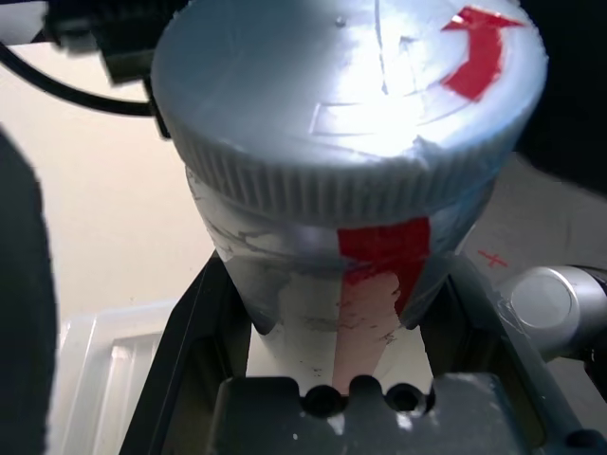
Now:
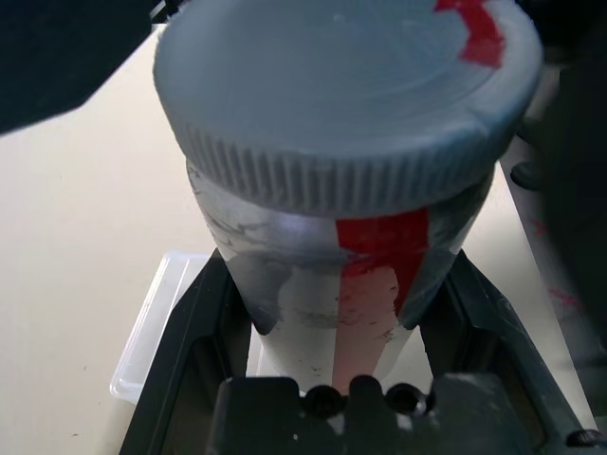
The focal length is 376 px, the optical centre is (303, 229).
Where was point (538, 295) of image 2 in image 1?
hidden
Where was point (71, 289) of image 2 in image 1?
out of view
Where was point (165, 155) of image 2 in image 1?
[60, 198]
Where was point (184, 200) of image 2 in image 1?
[87, 247]
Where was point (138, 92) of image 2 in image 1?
[21, 127]
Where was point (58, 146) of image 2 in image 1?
out of view
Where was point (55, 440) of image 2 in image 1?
out of view
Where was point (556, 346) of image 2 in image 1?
hidden
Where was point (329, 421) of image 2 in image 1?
on the gripper
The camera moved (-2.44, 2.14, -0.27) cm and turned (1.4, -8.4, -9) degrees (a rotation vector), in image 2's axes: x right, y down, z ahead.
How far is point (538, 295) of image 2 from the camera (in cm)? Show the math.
In image 1: hidden, so can't triangulate
Depth by eye ≈ 24.3 cm
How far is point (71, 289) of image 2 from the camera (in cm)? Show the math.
In image 1: out of view, so can't triangulate
Depth by eye ≈ 24.9 cm
